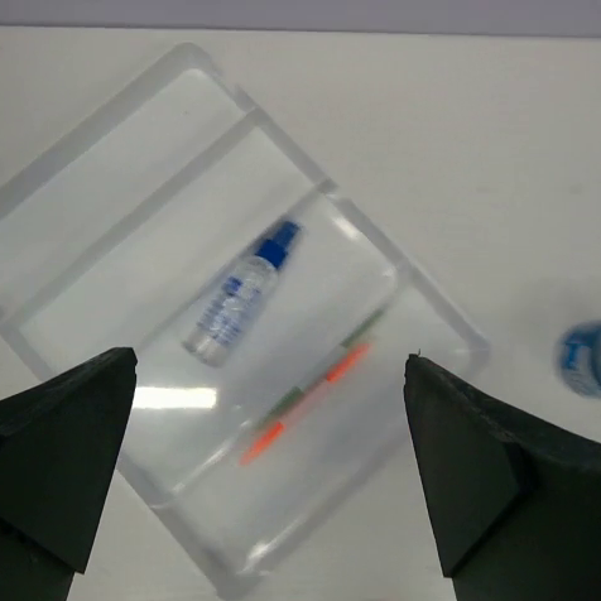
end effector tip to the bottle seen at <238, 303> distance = 25 cm
